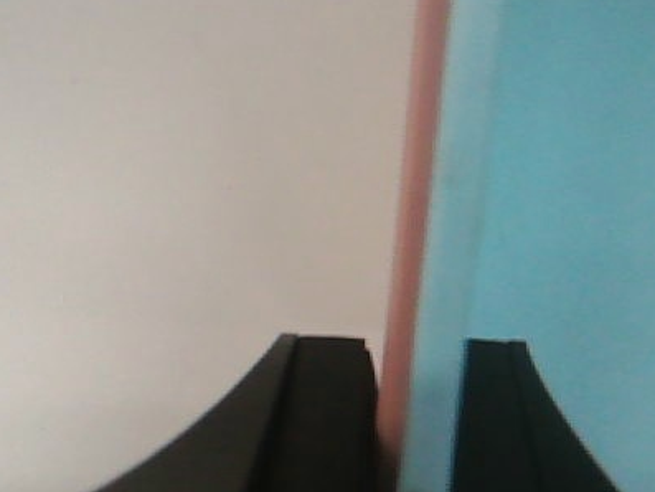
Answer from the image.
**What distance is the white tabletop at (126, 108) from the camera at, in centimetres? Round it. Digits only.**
24

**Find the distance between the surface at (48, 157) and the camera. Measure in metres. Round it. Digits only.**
0.24

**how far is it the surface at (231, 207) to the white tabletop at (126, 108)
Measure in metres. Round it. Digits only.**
0.04

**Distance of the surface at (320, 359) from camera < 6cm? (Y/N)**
N.

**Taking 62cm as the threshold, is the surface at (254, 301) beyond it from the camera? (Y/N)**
N.

